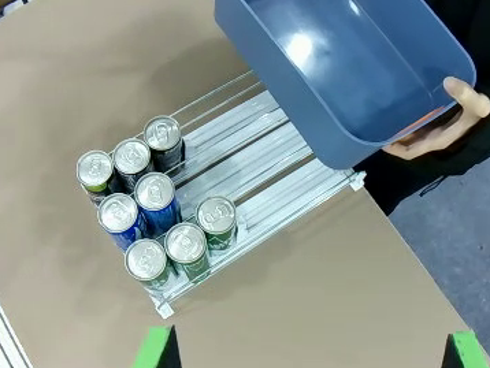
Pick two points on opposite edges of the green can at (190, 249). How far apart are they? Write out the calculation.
Actual size ~ 4.9 cm
Edges: (175, 263), (205, 237)
Size in pixels = sqrt((205 - 175)**2 + (263 - 237)**2) = 40 px
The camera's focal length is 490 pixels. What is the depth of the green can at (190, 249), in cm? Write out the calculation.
Distance from the camera = focal length * actual size / size in pixels = 490 * 4.9 / 40 = 60.0 cm
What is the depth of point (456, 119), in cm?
54.6
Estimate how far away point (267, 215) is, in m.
0.762
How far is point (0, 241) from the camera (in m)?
0.689
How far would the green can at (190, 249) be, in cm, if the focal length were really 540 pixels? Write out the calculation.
Distance from the camera = focal length * actual size / size in pixels = 540 * 4.9 / 40 = 66.2 cm
